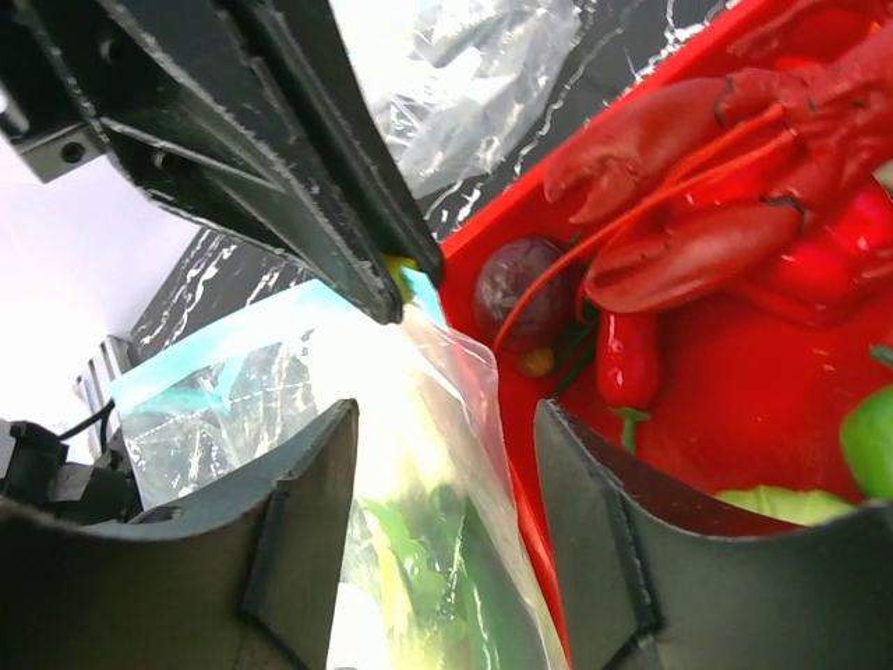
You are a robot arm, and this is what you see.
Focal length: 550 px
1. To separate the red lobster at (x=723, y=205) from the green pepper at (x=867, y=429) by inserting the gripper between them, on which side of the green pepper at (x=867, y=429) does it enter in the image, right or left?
left
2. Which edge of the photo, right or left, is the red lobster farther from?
left
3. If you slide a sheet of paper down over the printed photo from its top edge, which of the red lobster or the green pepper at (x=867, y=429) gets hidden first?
the red lobster
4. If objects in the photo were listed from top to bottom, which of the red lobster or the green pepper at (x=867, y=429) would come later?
the green pepper
